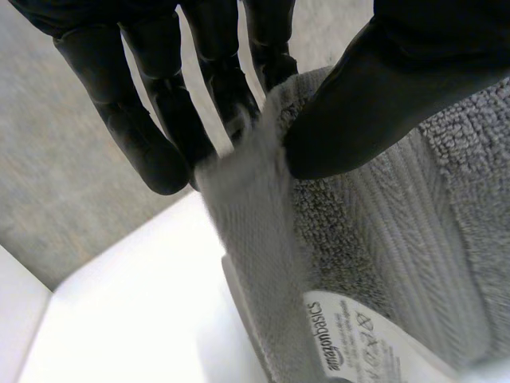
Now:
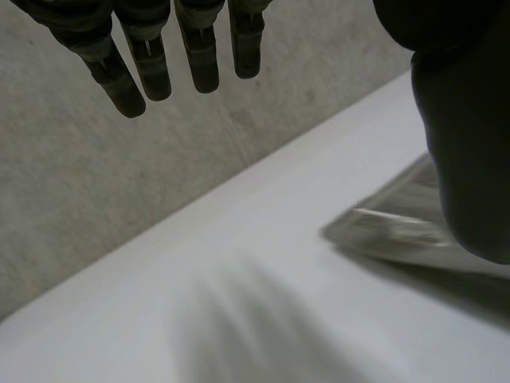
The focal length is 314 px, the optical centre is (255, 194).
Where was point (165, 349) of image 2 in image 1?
[223, 293]
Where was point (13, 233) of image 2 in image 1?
[63, 204]
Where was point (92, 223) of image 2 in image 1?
[132, 192]
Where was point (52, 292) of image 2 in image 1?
[102, 256]
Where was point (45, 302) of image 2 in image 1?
[98, 264]
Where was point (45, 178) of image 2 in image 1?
[87, 152]
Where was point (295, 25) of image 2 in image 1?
out of view
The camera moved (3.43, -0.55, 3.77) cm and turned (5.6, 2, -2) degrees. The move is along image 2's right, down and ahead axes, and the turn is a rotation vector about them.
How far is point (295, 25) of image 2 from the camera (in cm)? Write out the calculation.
In image 1: out of view, so can't triangulate
Depth by eye ≈ 69.9 cm
